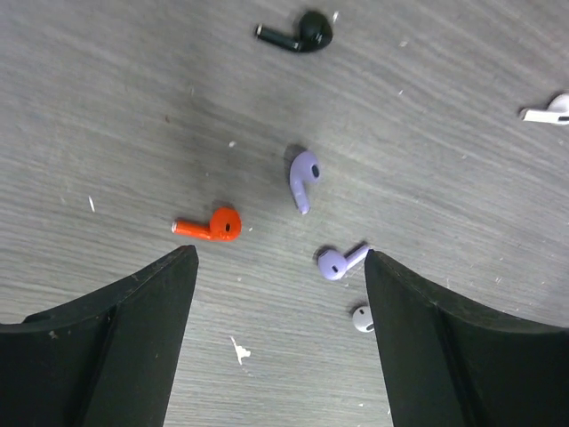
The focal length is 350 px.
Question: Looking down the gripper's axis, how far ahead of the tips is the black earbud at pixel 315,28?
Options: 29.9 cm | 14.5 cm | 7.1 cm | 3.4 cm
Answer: 7.1 cm

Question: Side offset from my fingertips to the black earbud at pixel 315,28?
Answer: right: 1.5 cm

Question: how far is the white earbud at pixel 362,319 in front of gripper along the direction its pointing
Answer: 0.5 cm

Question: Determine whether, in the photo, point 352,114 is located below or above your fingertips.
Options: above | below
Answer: above

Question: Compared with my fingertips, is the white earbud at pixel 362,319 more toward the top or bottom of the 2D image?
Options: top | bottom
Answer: bottom

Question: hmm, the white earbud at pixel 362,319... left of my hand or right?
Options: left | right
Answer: right

